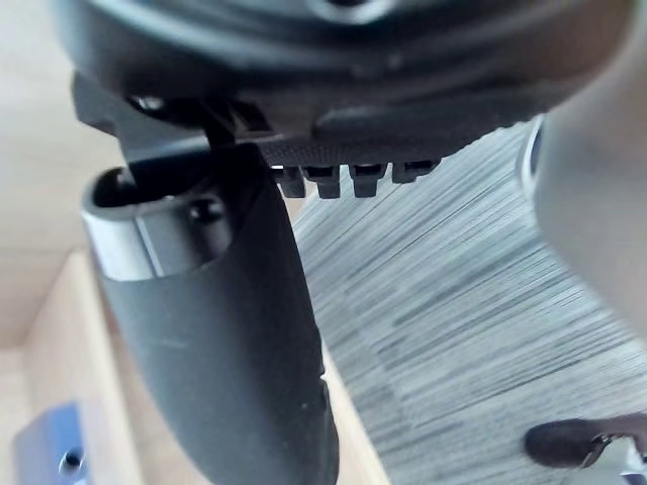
### How far does the surface at (484, 285) lie from the point of view of this shot? Answer in millimeters. Answer in a sentence.
The range from the camera to the surface at (484, 285) is 563 mm.

### What is the depth value of the surface at (395, 170)? Answer in millimeters. Answer in a sentence.
By my estimate, the surface at (395, 170) is 103 mm from the camera.

### Could you check if the surface at (446, 187) is closer to the camera than 400 mm? Answer yes or no.
No

### If I'm looking through this camera, how far away is the surface at (557, 356)? Answer in millimeters. Answer in a sentence.
The picture puts the surface at (557, 356) at a depth of 499 mm.

### Estimate the distance that separates the surface at (484, 285) and the surface at (446, 187). Answer in millimeters. Answer in a sentence.
Going straight from the surface at (484, 285) to the surface at (446, 187) covers 202 mm.

### How far is the surface at (551, 422) from me, looking through this camera? Answer in millimeters. Answer in a sentence.
The estimated depth of the surface at (551, 422) from the camera is 498 mm.

